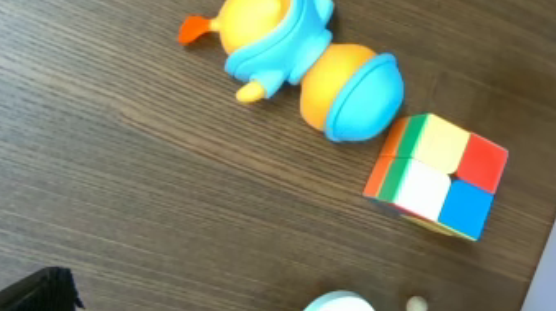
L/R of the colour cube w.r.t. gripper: right
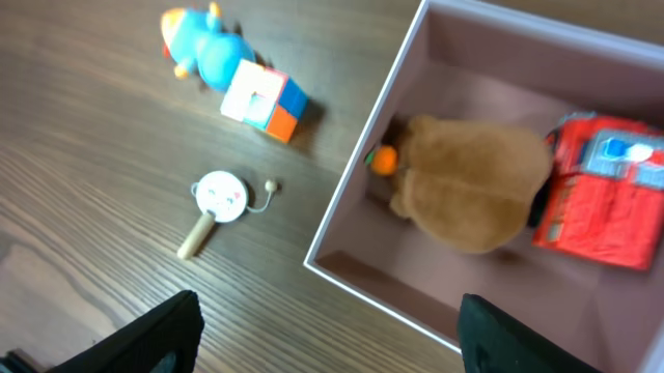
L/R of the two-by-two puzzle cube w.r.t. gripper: left
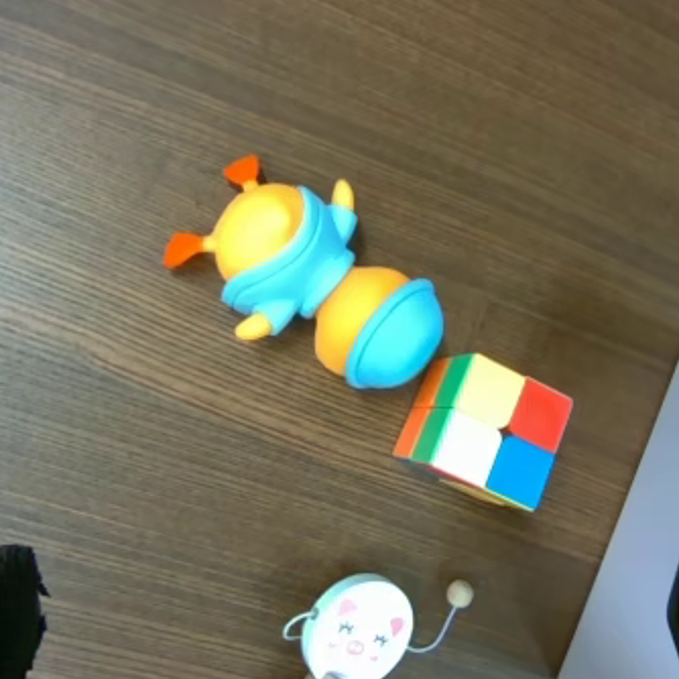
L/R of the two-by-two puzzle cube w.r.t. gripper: right
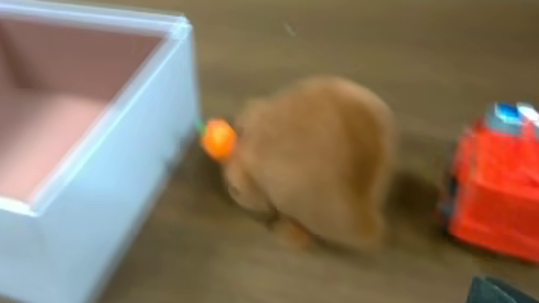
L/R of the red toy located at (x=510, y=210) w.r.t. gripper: right
